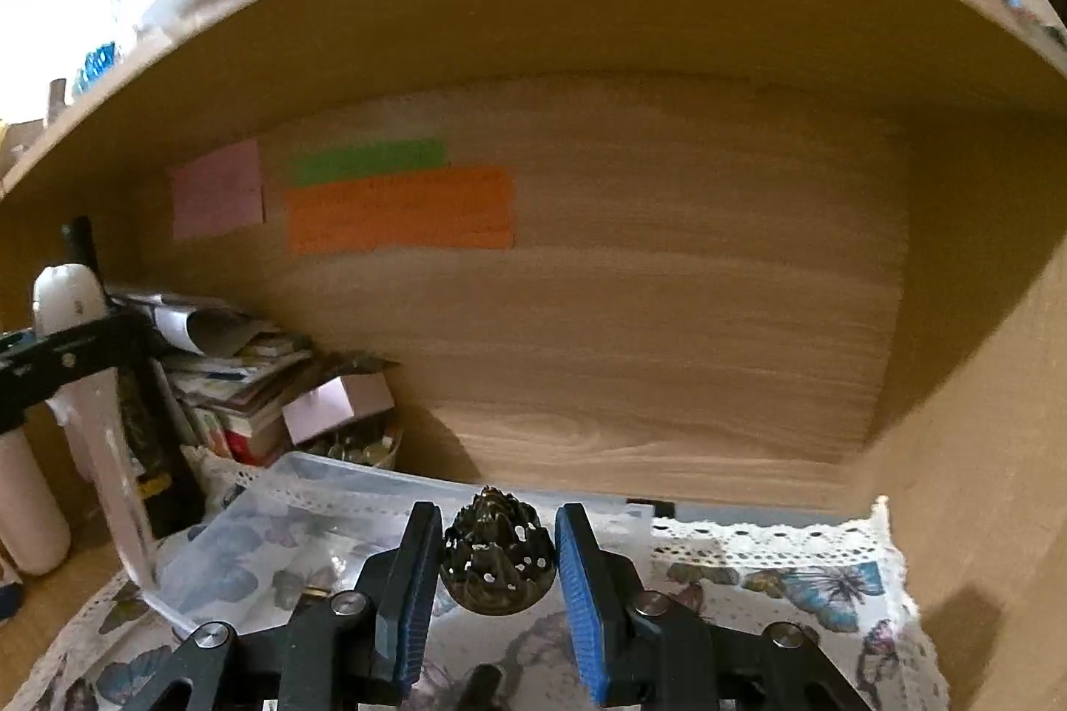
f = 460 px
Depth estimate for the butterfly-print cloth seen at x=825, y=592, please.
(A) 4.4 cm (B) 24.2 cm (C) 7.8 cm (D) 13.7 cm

B

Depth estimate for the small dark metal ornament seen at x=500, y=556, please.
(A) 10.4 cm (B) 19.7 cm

A

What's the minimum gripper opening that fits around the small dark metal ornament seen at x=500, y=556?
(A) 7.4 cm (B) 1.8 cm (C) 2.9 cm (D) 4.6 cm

C

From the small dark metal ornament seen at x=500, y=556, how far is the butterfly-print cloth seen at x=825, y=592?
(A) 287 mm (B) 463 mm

A

